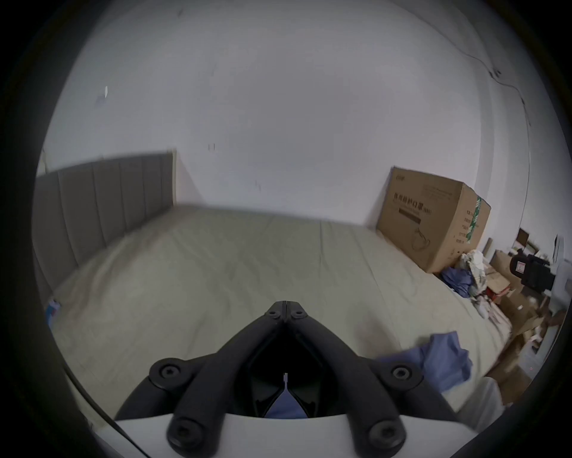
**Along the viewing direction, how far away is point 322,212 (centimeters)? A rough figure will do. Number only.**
116

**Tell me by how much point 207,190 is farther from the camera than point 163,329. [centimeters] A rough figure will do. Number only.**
78

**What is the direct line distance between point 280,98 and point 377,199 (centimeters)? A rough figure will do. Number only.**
97

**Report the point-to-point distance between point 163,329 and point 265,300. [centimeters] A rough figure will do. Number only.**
26

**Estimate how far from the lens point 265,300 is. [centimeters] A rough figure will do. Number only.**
41

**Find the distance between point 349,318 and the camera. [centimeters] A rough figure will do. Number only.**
39

